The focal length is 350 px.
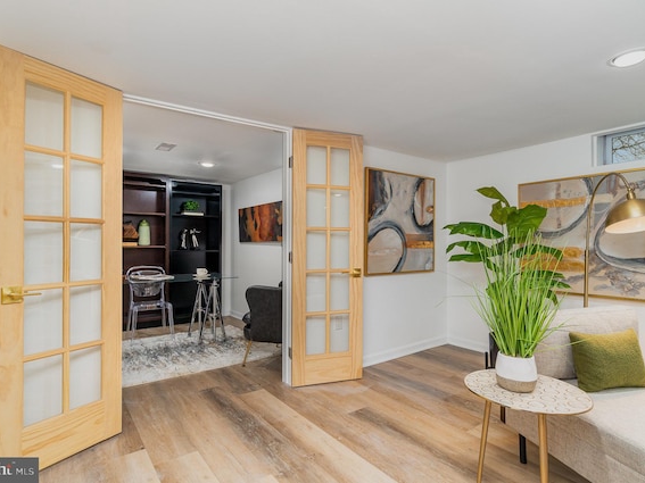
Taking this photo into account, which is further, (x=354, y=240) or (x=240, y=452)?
(x=354, y=240)

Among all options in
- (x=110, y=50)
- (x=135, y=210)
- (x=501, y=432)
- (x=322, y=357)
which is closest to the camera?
(x=110, y=50)

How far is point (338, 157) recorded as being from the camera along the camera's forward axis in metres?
3.23

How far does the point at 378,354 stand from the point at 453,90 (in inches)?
103

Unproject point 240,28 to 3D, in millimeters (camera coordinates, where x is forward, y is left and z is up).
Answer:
(1615, 379, 984)

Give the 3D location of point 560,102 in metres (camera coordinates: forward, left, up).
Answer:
(2.44, -1.67, 0.97)

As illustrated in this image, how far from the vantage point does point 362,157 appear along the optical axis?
329cm

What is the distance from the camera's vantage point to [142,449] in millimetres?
2097

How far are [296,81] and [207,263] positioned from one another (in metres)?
4.45

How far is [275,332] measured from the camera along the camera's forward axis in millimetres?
3363

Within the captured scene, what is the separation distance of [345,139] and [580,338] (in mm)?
2296

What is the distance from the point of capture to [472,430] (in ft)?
7.60

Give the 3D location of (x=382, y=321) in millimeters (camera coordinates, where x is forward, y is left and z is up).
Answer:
(3749, -650, -858)

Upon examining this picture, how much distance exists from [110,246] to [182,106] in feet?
3.65

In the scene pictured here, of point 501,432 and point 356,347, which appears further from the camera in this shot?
point 356,347

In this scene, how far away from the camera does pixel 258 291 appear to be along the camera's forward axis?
3341mm

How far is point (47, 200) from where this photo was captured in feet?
6.47

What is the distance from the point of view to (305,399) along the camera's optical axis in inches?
110

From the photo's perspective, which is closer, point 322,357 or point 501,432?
point 501,432

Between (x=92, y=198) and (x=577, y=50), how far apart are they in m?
2.84

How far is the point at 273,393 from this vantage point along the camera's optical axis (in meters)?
2.89

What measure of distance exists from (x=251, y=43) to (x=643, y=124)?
3143 millimetres

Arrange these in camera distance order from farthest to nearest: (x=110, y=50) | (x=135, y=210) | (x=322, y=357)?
1. (x=135, y=210)
2. (x=322, y=357)
3. (x=110, y=50)
